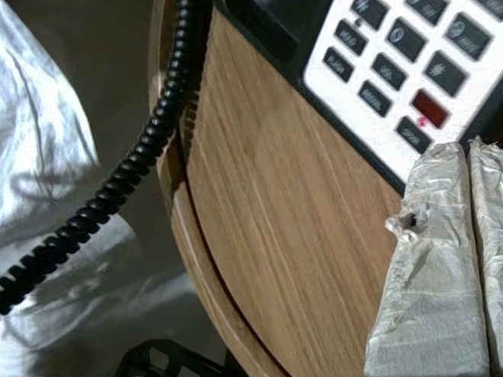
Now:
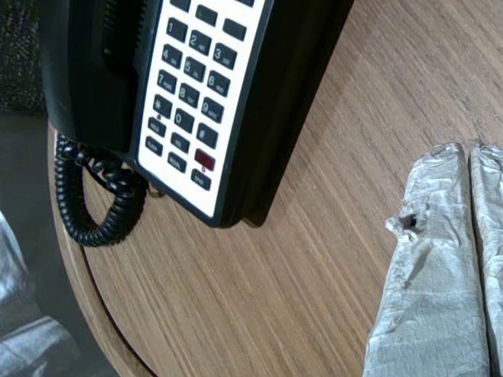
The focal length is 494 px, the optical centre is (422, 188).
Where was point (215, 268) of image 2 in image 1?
[373, 238]
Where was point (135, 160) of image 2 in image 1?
[299, 76]
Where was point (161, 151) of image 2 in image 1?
[350, 74]
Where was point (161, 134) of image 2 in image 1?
[356, 52]
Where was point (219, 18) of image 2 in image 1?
out of view
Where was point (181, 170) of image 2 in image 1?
[380, 112]
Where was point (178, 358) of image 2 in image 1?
[297, 328]
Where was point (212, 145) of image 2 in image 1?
[449, 91]
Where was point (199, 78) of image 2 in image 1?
out of view
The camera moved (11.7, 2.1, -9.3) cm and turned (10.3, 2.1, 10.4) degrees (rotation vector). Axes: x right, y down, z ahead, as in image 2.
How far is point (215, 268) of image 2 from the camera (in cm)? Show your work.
Same point in image 1: (373, 238)
Lens distortion: small
Corrected for the turn = (373, 238) rotated by (-10.3, -2.1, -10.4) degrees = (371, 341)
Parallax in x = 371 - 215 = 156 px
Pixels from centre = 371 - 422 = -51 px
Depth = (focal length * move right - pixels from centre * move ahead) / parallax = (494 * 11.7 - (-51) * (-9.3)) / 156 = (5779.8 - 474.3) / 156 = 5305.5 / 156 = 34.0 cm
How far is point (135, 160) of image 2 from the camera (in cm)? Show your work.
Same point in image 1: (299, 76)
Lens distortion: small
Corrected for the turn = (299, 76) rotated by (-10.3, -2.1, -10.4) degrees = (272, 191)
Parallax in x = 272 - 135 = 137 px
Pixels from centre = 272 - 422 = -150 px
Depth = (focal length * move right - pixels from centre * move ahead) / parallax = (494 * 11.7 - (-150) * (-9.3)) / 137 = (5779.8 - 1395) / 137 = 4384.8 / 137 = 32.0 cm
